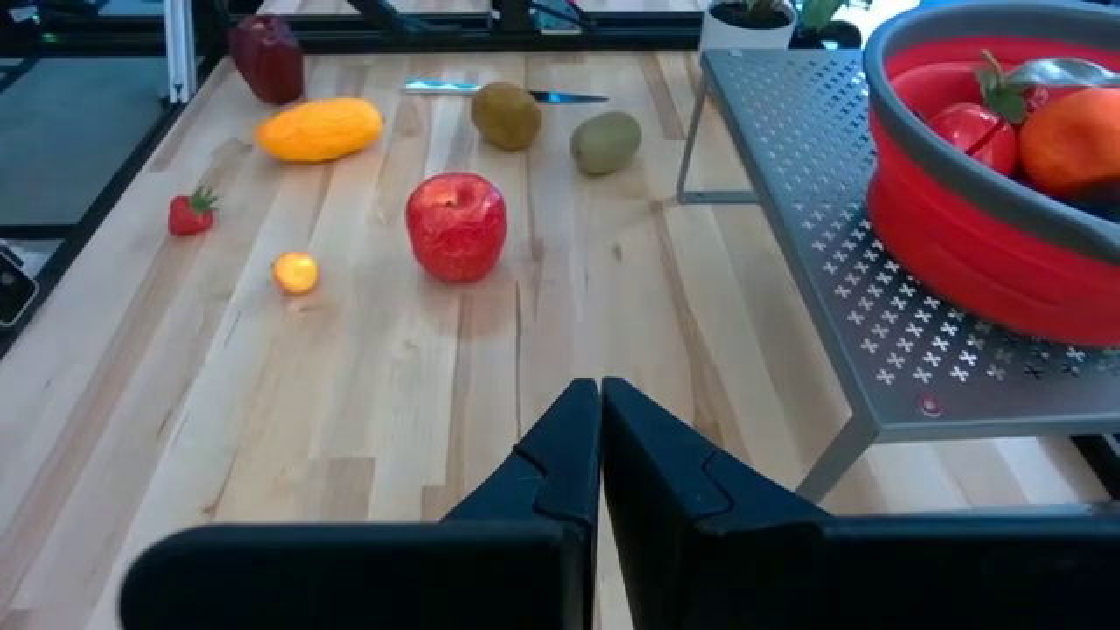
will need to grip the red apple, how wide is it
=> around 0.070 meters
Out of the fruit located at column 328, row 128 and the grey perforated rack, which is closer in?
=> the grey perforated rack
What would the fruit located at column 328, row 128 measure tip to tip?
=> around 0.108 meters
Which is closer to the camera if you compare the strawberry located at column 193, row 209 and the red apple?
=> the red apple
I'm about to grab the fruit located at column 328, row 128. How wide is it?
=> around 0.052 meters
